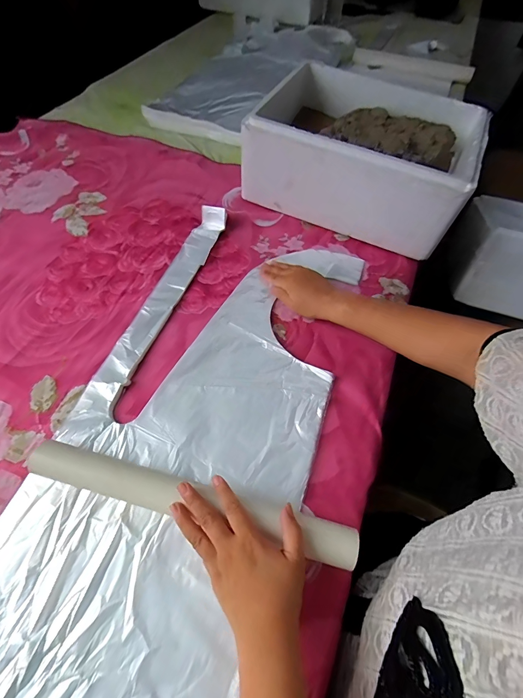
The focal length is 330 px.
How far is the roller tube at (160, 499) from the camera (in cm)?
35.9
